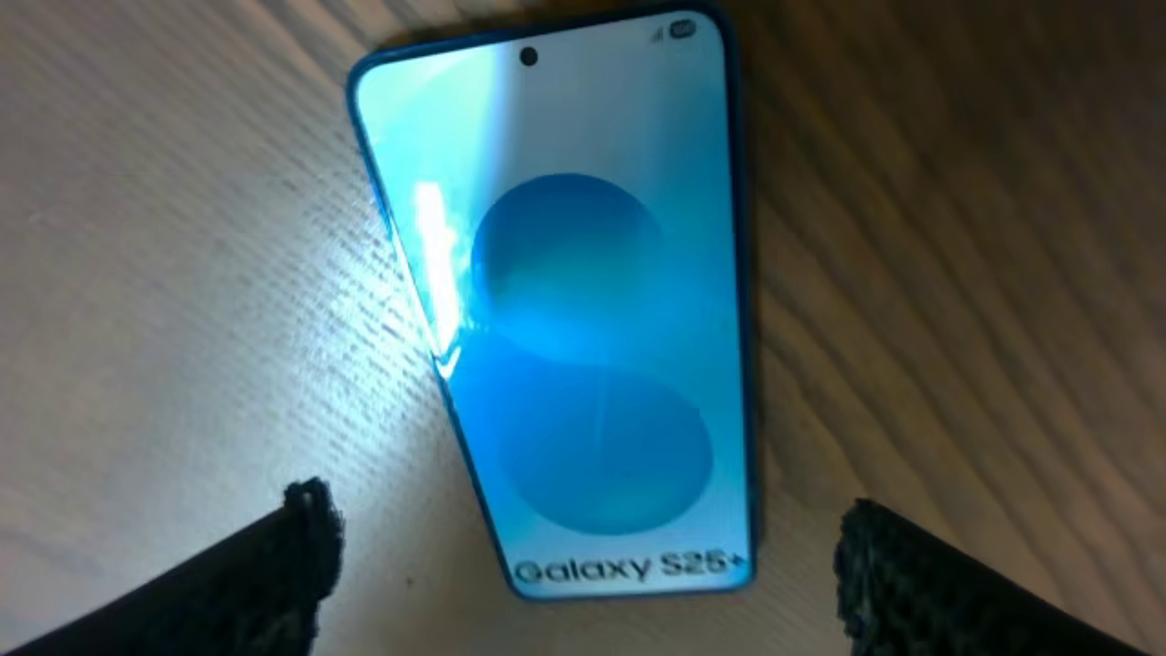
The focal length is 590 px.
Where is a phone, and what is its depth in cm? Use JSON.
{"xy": [549, 135], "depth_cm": 11.7}
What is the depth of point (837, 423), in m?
0.157
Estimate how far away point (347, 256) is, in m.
0.141
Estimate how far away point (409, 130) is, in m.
0.118
